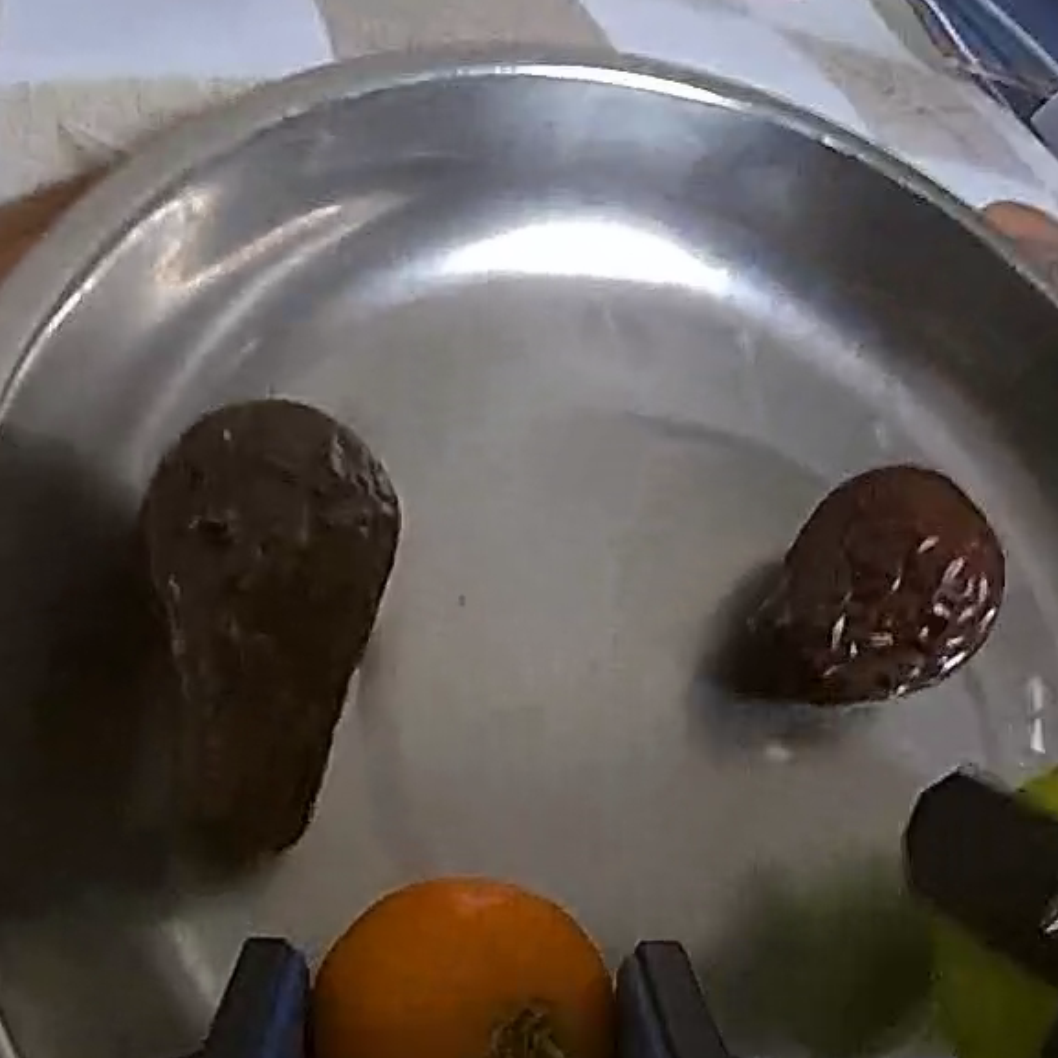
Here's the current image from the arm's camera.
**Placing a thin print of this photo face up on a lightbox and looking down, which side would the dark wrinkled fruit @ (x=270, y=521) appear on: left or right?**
Left.

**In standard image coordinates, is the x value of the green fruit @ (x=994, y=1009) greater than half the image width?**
Yes.

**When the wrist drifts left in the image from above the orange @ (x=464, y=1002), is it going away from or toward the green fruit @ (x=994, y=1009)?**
Away from.

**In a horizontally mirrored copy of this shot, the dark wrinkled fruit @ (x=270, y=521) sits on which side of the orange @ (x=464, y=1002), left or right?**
Right.

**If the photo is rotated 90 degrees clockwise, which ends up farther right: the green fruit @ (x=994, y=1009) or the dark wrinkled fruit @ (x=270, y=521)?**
The dark wrinkled fruit.

